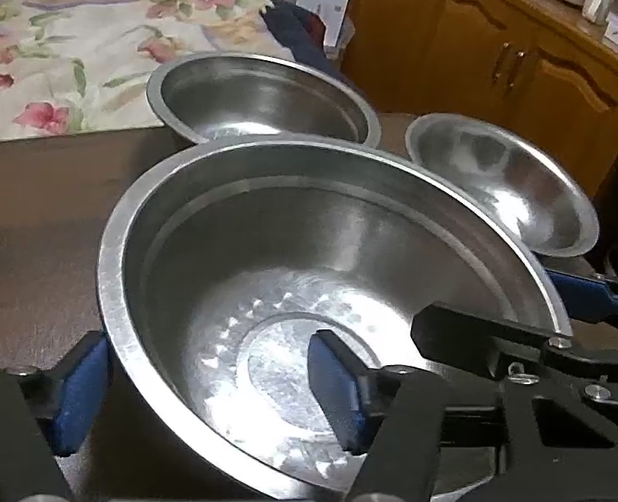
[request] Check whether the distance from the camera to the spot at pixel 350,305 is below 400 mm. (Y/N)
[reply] Y
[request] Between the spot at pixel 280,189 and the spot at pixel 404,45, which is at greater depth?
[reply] spot at pixel 404,45
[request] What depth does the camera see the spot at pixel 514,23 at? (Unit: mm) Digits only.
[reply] 1293
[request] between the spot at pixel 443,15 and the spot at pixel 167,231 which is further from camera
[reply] spot at pixel 443,15
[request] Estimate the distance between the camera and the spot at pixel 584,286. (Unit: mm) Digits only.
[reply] 220
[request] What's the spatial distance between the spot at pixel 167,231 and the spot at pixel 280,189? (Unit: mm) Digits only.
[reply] 55
